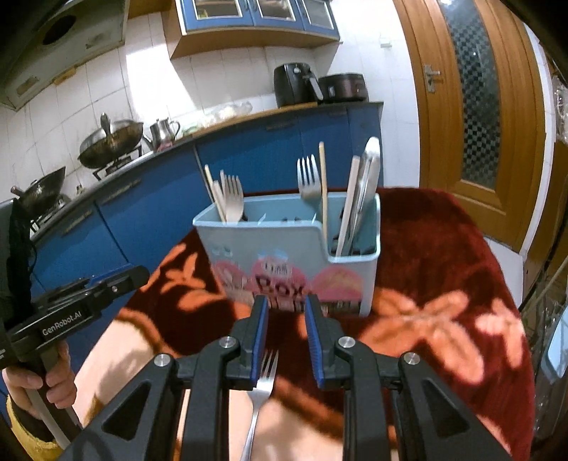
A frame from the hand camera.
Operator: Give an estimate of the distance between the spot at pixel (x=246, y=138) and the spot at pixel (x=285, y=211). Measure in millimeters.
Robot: 634
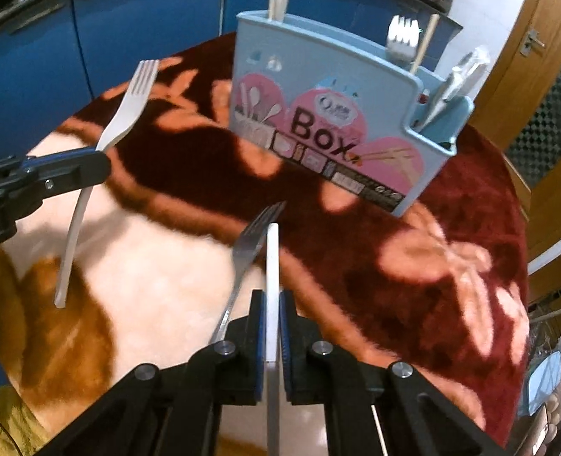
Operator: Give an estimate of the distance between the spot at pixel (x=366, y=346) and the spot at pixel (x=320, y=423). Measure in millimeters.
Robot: 56
